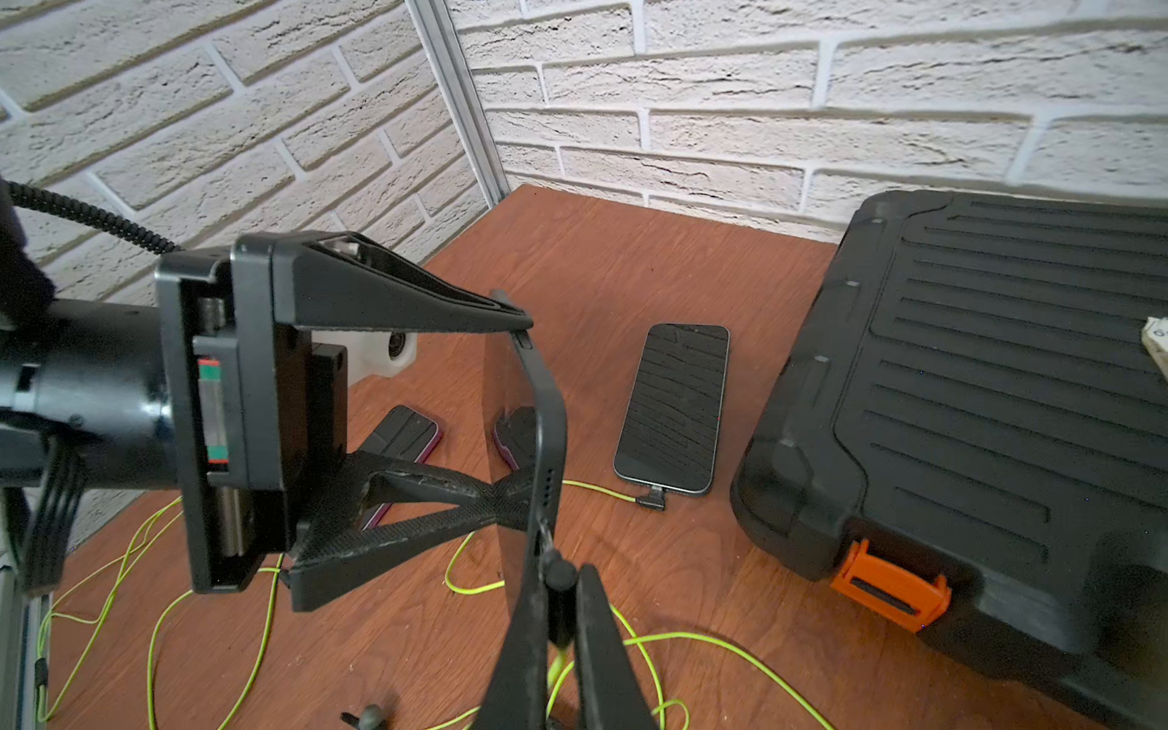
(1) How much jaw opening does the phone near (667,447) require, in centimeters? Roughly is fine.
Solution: 7 centimeters
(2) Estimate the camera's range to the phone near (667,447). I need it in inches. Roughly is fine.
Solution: 12 inches
